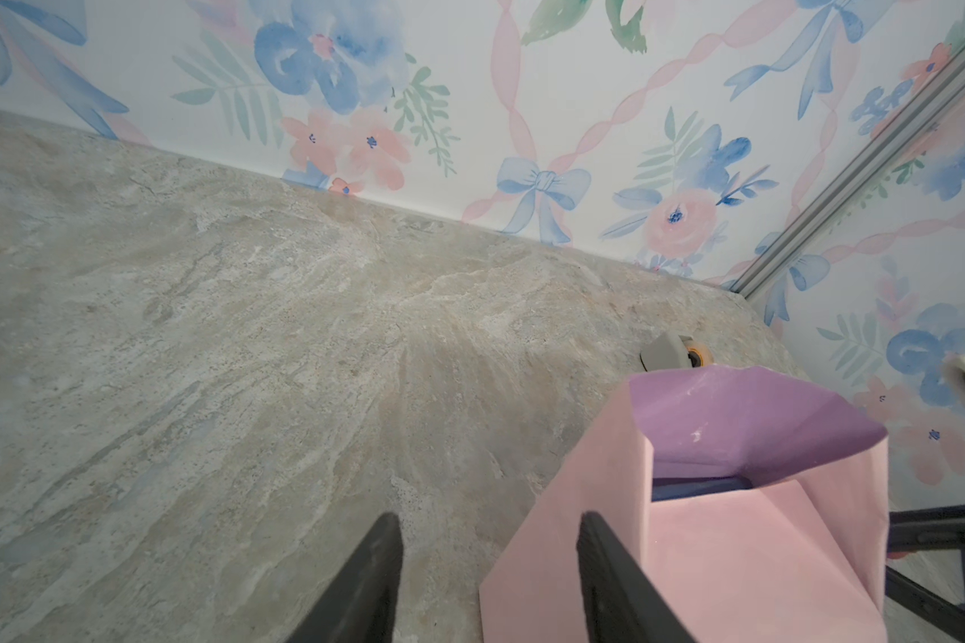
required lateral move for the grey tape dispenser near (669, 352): right
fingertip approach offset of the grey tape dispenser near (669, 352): 312 mm
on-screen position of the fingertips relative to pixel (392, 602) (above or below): above
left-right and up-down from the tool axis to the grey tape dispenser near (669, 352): right 202 mm / down 154 mm
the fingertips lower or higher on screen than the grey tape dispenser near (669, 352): lower
